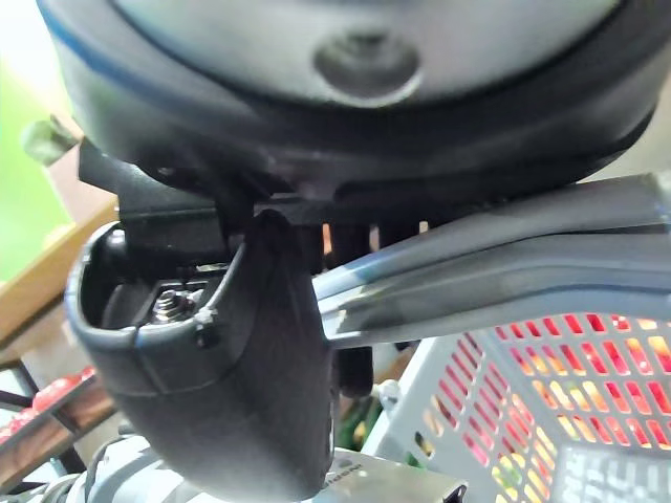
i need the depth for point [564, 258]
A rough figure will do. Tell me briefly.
Somewhere near 66 mm.

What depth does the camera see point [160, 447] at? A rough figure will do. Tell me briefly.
Somewhere near 63 mm.

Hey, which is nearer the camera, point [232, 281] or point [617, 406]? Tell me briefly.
Point [232, 281], by the look of it.

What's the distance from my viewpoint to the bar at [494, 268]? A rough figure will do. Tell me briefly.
It's 71 mm away.

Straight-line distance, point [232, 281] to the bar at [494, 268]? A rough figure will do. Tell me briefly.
Estimated: 56 mm.

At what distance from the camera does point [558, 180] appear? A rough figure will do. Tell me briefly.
About 64 mm from the camera.

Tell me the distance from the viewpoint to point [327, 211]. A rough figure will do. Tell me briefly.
70 mm, roughly.

